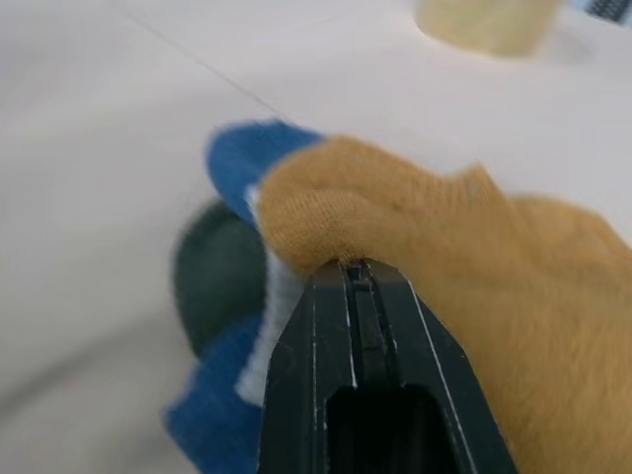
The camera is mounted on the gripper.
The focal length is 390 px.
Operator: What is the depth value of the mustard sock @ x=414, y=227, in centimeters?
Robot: 11.4 cm
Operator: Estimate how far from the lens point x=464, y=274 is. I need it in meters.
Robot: 0.109 m
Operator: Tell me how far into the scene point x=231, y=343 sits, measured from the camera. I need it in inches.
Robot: 3.8 in
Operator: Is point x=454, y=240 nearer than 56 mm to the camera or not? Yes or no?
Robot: no
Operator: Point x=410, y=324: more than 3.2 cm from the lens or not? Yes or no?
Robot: yes
